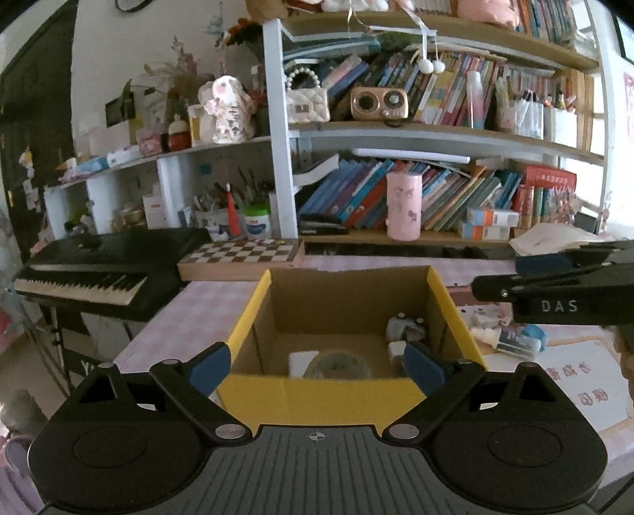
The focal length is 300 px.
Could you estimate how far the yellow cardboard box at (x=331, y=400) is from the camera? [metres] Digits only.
0.230
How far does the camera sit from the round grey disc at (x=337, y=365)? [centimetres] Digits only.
30.7
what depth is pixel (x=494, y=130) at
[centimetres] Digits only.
63.3
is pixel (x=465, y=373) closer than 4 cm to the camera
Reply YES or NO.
NO
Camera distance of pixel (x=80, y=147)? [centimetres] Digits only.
101.8
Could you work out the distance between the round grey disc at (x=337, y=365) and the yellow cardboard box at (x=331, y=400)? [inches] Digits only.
3.1
